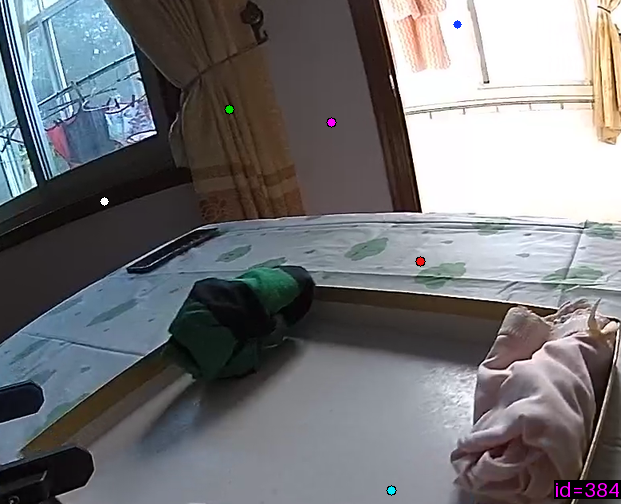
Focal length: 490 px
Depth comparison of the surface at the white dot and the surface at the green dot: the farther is the surface at the white dot.
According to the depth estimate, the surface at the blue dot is 235.8 cm from the camera.
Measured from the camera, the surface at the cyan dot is 18.9 cm away.
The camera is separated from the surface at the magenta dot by 124.0 cm.
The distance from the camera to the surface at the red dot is 45.7 cm.
